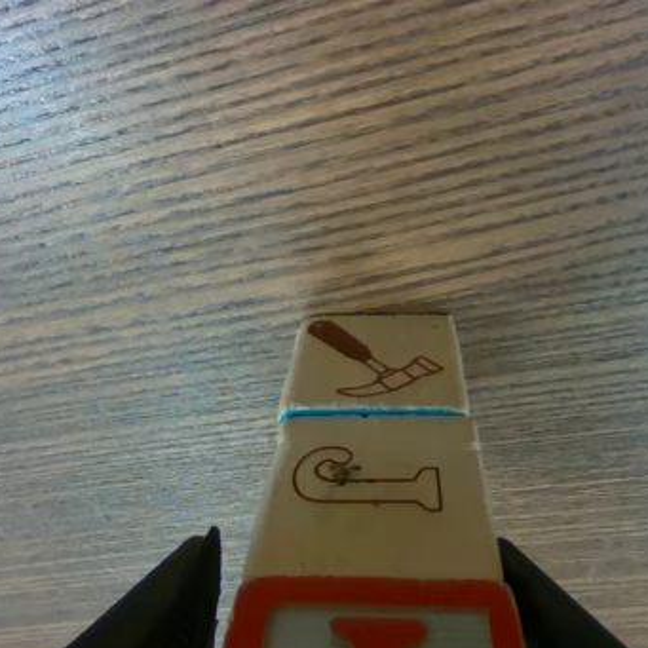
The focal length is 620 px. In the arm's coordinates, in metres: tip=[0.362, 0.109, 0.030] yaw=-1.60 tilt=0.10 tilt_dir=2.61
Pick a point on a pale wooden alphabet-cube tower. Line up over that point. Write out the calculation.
Pale wooden alphabet-cube tower: at (384, 362)
Going straight down, the gripper lands at: (359, 407)
Offset right in the picture ≈ 0.004 m
Offset up in the picture ≈ 0.021 m
Picture right, in the arm's axes = (cos(yaw), sin(yaw)) = (cos(-1.60), sin(-1.60)) = (-0.029, -1.000)
Picture up, in the arm's axes = (-sin(yaw), cos(yaw)) = (1.000, -0.029)
Move = offset right × picture right + offset up × picture up = 0.004 × (-0.029, -1.000) + 0.021 × (1.000, -0.029) = (0.021, -0.005) m
Target = tip + move = (0.362, 0.109) + (0.021, -0.005) = (0.383, 0.104) m
Distance to move = √(0.021² + (-0.005)²) = 0.022 m
Already lined up (within 0.02 m)? 0.022 ≥ 0.02, so no
